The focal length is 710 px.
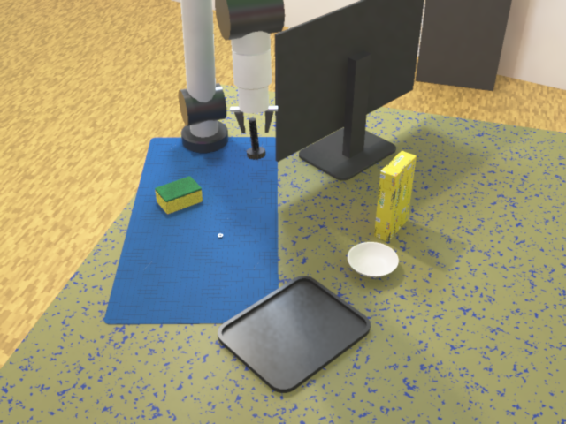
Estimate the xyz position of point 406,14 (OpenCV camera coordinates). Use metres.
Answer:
(0.303, -0.486, 1.740)

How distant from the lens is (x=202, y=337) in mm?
1336

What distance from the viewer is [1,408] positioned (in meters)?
1.209

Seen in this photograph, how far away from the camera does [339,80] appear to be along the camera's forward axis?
166.8 cm

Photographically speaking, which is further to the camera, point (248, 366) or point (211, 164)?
point (211, 164)

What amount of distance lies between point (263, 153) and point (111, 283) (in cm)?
41.1

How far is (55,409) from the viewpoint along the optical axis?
3.963 ft

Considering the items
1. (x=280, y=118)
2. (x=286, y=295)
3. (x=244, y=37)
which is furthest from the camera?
(x=280, y=118)

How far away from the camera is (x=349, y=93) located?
5.570 ft

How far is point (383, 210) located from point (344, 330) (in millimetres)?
302

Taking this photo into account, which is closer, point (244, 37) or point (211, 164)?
point (244, 37)

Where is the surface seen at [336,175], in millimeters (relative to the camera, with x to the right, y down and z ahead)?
(132, -90, 1742)

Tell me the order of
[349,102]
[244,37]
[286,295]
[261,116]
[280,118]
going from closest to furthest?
[244,37] < [286,295] < [280,118] < [349,102] < [261,116]

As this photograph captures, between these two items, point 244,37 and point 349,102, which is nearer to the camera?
point 244,37

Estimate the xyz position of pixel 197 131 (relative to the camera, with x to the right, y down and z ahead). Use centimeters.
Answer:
(-22.0, -20.9, 182.4)

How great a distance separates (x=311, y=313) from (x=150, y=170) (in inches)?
24.66

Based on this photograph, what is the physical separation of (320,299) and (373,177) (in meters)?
0.450

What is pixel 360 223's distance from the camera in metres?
1.610

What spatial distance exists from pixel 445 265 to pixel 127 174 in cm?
170.4

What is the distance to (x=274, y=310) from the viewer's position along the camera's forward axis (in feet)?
4.555

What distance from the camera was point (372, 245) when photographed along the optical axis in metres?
1.515

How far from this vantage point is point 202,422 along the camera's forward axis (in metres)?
1.187

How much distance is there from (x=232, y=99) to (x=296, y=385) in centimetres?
105.6
